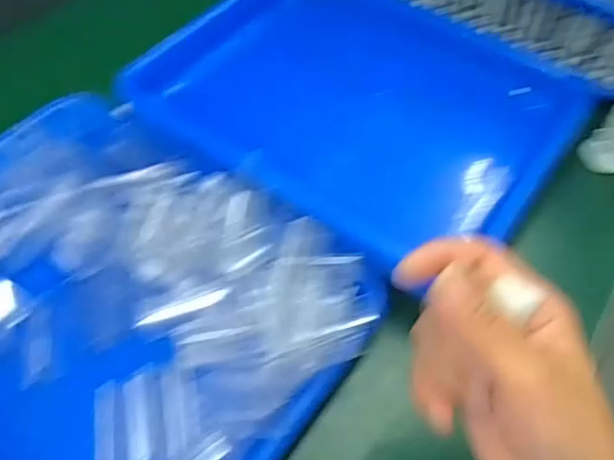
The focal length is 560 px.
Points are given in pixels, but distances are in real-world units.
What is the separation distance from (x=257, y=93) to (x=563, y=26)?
0.961 feet

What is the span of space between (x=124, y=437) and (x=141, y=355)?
4.9 centimetres

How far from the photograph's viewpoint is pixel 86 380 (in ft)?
1.176

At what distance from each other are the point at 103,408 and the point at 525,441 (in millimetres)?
240

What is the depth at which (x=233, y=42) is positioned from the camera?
493mm

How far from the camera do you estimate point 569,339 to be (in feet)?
0.758

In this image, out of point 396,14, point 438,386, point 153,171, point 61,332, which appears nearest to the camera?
point 438,386

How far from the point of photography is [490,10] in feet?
1.773

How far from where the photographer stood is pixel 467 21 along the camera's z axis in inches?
22.05

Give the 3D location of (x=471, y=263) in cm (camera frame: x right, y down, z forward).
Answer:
(7.0, 1.4, 23.6)

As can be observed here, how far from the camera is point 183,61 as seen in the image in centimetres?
48.0

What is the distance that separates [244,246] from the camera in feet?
1.236

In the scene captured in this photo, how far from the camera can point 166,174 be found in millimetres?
412

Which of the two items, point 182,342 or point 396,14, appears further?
point 396,14

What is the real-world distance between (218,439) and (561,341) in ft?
0.653

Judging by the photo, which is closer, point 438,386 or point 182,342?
point 438,386

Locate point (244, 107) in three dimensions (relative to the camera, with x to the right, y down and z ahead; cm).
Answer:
(-5.4, -10.5, 47.7)

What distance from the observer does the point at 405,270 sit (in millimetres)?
232

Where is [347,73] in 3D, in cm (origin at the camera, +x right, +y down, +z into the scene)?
(3.7, -14.3, 50.2)

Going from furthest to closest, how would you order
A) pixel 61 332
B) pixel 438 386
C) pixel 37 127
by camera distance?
pixel 37 127 > pixel 61 332 > pixel 438 386

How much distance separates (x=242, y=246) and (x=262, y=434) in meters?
0.120

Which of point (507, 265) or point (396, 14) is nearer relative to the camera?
point (507, 265)

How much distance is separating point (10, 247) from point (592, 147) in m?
0.468
